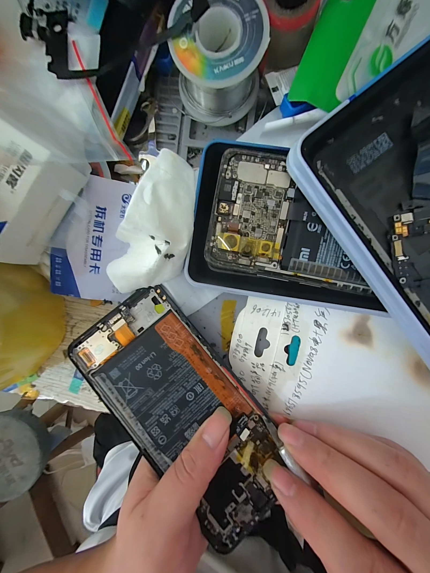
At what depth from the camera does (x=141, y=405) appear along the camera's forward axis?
0.429ft

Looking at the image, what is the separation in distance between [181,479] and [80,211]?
6.90 inches

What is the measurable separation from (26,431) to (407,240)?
3.302 ft

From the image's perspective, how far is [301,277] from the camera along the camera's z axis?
130 mm

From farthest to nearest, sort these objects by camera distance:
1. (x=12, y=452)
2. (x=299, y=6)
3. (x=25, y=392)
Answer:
1. (x=12, y=452)
2. (x=25, y=392)
3. (x=299, y=6)

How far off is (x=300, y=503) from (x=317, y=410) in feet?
0.179

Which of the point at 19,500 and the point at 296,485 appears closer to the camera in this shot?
the point at 296,485

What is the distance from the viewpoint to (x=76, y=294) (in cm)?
14.4

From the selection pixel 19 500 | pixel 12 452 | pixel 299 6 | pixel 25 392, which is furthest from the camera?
pixel 19 500

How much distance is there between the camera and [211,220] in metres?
0.131

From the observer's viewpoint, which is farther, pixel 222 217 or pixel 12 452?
pixel 12 452

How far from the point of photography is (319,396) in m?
0.144

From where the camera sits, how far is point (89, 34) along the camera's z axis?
0.408 ft

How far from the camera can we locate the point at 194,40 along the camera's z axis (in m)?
0.109

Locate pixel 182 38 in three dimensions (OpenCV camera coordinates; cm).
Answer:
(-1.8, -13.5, 10.8)

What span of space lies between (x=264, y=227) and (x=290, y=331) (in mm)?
75

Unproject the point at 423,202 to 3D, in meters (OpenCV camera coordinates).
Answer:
(0.117, -0.047, 0.111)

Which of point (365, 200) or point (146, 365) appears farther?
point (146, 365)

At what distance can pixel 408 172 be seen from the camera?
0.358 ft

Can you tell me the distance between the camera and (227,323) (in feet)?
0.499

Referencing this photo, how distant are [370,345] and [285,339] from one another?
0.059 m

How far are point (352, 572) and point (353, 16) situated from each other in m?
0.275

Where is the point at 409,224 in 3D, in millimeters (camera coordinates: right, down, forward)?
(108, -35, 110)
